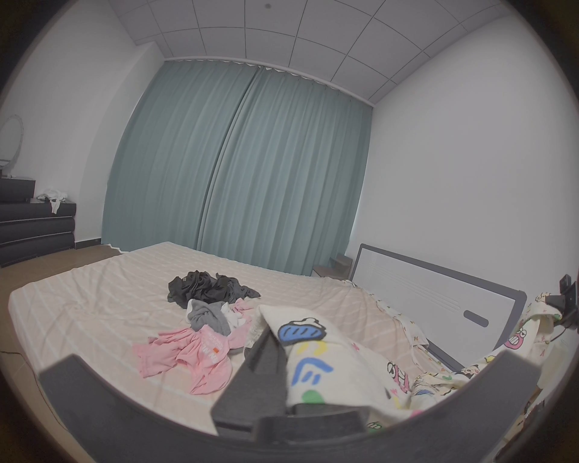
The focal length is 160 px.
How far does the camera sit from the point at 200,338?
1.302 ft

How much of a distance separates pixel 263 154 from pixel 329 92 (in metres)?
1.362

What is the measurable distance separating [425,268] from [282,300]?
3.114ft

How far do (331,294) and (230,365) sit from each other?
850mm

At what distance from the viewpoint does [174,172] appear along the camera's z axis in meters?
1.469

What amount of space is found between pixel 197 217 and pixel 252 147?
98.4 centimetres

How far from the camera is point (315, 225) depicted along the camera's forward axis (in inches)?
71.87

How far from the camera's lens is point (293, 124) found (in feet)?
5.374

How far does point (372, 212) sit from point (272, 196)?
1.101 m

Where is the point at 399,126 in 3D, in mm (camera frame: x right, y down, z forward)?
(1182, -1116, 1237)

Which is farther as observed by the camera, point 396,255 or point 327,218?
point 327,218

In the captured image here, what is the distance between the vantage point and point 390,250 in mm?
1174

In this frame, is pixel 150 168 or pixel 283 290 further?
pixel 150 168

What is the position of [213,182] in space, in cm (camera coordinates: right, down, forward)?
(-80.6, -53.6, 154.8)

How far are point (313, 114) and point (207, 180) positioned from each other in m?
1.516

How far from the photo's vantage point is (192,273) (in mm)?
693

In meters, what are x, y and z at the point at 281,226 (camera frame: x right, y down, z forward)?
(-0.078, -0.058, 1.748)

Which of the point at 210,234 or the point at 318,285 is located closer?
the point at 318,285

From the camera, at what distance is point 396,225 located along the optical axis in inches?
46.15

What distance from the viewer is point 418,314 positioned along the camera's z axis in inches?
28.62

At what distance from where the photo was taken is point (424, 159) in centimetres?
92.8
